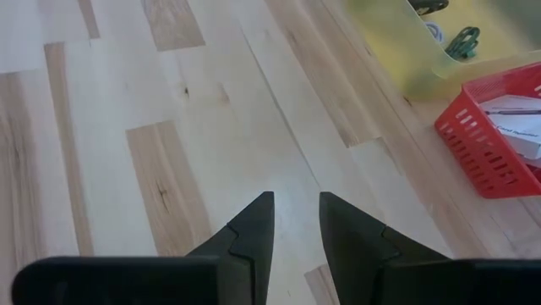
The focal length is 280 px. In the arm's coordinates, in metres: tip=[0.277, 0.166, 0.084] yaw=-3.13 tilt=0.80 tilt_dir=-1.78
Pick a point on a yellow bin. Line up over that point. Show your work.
Yellow bin: pixel (428, 75)
Where the gripper would land: (253, 235)
Gap right in the picture ≈ 0.163 m
Gap up in the picture ≈ 0.151 m
Picture right, in the arm's axes = (cos(yaw), sin(yaw)) = (cos(-3.13), sin(-3.13)) = (-1.000, -0.012)
Picture up, in the arm's axes = (-sin(yaw), cos(yaw)) = (0.012, -1.000)
Move = gap right × picture right + gap up × picture up = 0.163 × (-1.000, -0.012) + 0.151 × (0.012, -1.000) = (-0.161, -0.153) m
Goal = tip + move = (0.277, 0.166) + (-0.161, -0.153) = (0.116, 0.013) m
Distance to move = √((-0.161)² + (-0.153)²) = 0.222 m
Already lined up (within 0.02 m)? 0.222 ≥ 0.02, so no
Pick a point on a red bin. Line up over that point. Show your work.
Red bin: pixel (502, 177)
Where the gripper would land: (253, 235)
Gap right in the picture ≈ 0.216 m
Gap up in the picture ≈ 0.052 m
Picture right, in the arm's axes = (cos(yaw), sin(yaw)) = (cos(-3.13), sin(-3.13)) = (-1.000, -0.012)
Picture up, in the arm's axes = (-sin(yaw), cos(yaw)) = (0.012, -1.000)
Move = gap right × picture right + gap up × picture up = 0.216 × (-1.000, -0.012) + 0.052 × (0.012, -1.000) = (-0.215, -0.055) m
Goal = tip + move = (0.277, 0.166) + (-0.215, -0.055) = (0.062, 0.111) m
Distance to move = √((-0.215)² + (-0.055)²) = 0.222 m
Already lined up (within 0.02 m)? 0.222 ≥ 0.02, so no
